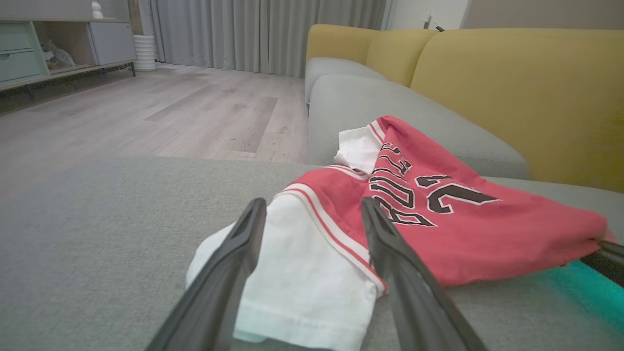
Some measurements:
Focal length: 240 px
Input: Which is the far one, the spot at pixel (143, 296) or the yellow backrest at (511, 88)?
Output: yellow backrest at (511, 88)
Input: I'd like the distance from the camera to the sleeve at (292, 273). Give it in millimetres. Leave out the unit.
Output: 163
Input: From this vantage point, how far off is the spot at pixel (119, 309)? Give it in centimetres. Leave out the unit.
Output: 15.1
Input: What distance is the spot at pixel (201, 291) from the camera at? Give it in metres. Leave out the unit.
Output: 0.064
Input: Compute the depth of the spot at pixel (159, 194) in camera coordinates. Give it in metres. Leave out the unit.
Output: 0.264
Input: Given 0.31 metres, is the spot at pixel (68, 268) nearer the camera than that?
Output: yes
